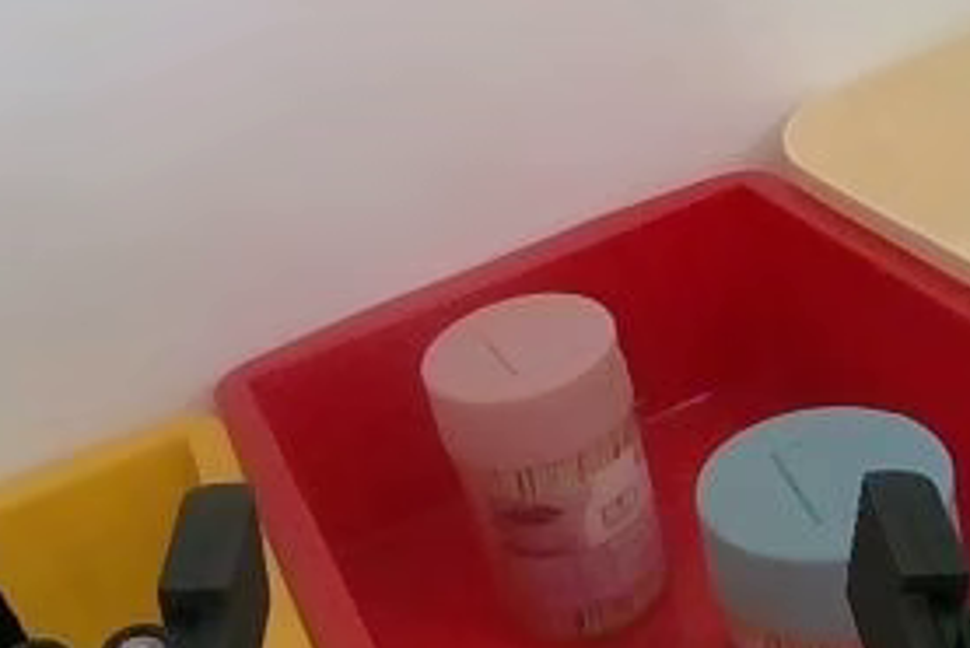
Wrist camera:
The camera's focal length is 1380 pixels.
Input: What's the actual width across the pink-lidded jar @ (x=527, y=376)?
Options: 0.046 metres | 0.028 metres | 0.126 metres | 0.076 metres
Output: 0.046 metres
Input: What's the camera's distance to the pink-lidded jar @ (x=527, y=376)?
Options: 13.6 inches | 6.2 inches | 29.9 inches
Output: 13.6 inches
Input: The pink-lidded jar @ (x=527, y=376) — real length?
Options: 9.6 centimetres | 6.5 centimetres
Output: 9.6 centimetres
